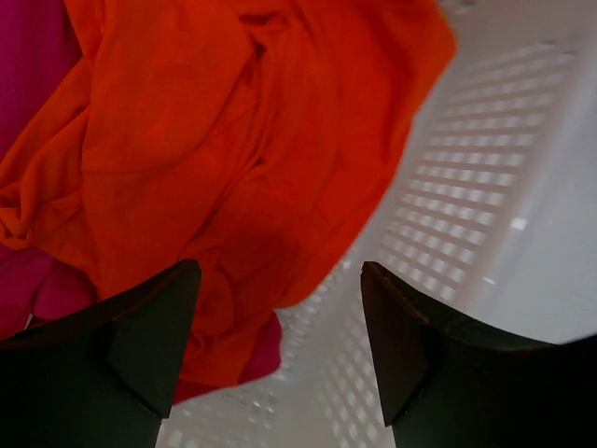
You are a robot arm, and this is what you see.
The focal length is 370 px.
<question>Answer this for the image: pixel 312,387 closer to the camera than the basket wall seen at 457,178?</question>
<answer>no</answer>
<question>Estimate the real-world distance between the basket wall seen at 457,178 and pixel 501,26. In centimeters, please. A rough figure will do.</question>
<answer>10 centimeters</answer>
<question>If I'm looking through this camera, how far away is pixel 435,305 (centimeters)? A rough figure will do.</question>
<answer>9 centimeters</answer>
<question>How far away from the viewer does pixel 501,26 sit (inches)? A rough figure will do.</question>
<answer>9 inches</answer>
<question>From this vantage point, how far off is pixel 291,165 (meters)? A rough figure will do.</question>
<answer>0.23 meters</answer>
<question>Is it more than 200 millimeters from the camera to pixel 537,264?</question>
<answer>yes</answer>
